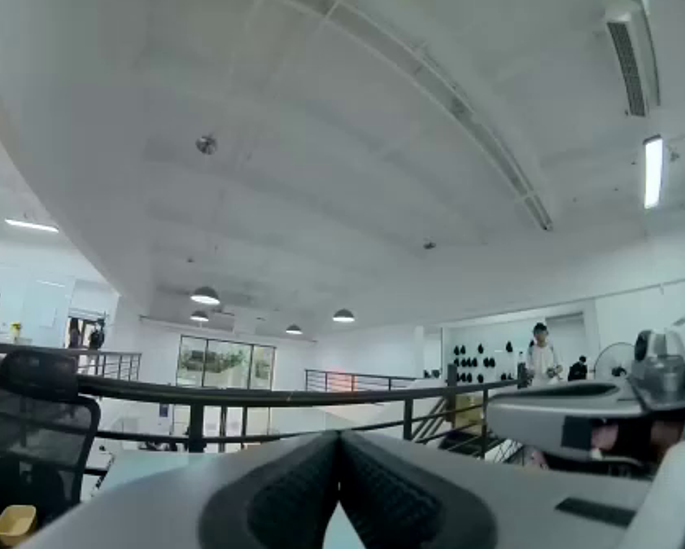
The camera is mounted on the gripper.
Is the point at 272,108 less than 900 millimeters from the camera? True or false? False
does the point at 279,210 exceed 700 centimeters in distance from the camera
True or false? False
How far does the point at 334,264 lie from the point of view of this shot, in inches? 229.4 inches
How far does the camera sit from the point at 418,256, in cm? 535.0 centimeters
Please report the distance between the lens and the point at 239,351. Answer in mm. 6835 millimeters
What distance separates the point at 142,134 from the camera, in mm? 2366 millimeters
